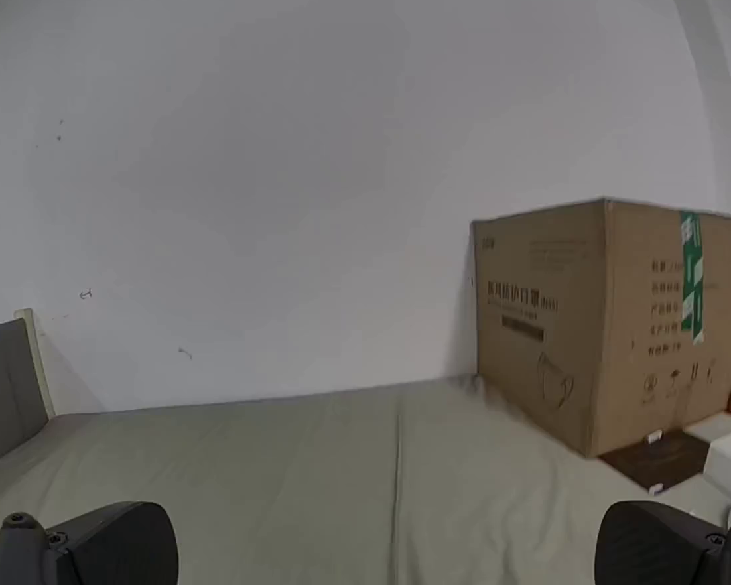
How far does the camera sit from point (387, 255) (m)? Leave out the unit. 1.138
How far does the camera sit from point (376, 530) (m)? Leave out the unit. 0.485
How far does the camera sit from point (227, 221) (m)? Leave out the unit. 1.063
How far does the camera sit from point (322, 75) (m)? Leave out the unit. 1.056
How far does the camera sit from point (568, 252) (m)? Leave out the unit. 0.679
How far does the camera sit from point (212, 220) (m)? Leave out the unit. 1.055
